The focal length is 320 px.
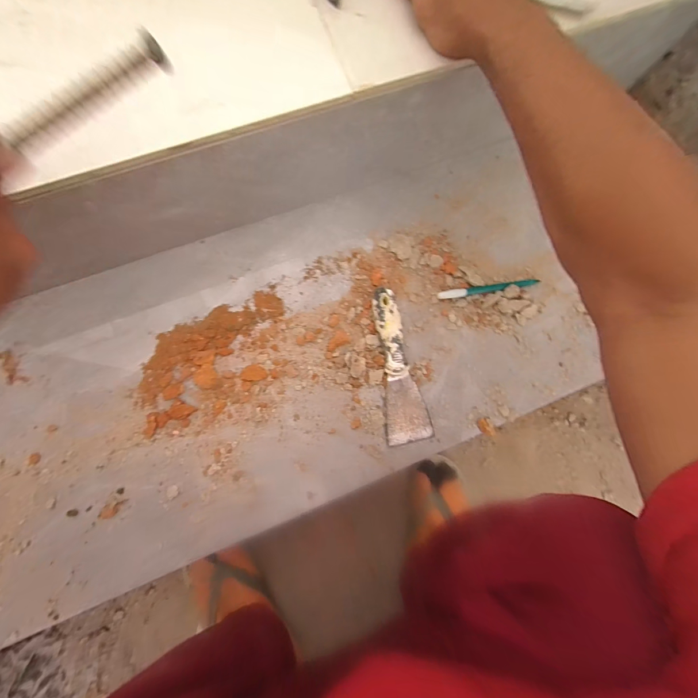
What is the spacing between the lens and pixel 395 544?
55.1 centimetres

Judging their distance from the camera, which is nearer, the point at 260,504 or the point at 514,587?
the point at 514,587

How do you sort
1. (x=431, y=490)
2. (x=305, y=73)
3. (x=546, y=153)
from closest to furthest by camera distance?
1. (x=546, y=153)
2. (x=305, y=73)
3. (x=431, y=490)

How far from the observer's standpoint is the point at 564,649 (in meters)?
0.167

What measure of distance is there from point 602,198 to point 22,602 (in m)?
0.660

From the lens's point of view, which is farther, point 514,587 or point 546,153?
point 546,153

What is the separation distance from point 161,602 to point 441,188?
0.769 metres

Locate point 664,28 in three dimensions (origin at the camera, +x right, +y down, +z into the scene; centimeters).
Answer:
(35.4, -36.0, 36.2)

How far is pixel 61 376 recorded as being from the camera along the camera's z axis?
1.277ft

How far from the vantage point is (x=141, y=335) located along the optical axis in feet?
1.315

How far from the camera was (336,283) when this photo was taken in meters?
0.425

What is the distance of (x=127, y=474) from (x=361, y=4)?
54.3 cm

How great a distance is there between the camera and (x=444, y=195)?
44.9 centimetres

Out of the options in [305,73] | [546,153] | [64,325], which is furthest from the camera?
[64,325]

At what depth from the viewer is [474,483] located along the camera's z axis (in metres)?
0.566

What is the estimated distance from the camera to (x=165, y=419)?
0.382m

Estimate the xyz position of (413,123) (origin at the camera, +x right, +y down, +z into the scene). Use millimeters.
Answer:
(73, -254, 363)

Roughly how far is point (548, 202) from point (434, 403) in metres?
0.248

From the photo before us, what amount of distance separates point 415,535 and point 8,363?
0.607 metres

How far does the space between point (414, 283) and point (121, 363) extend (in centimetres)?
38.0

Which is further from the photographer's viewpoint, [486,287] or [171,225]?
[486,287]

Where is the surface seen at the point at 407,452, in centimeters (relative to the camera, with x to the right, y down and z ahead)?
(7.3, 12.9, 40.2)

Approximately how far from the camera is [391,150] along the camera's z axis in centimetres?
39.1
